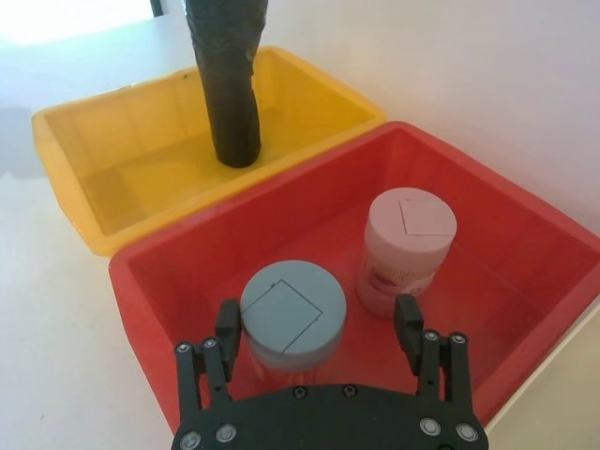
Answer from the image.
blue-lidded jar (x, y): (289, 310)
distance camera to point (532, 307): 26 centimetres.
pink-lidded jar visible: Yes.
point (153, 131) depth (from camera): 36 centimetres.
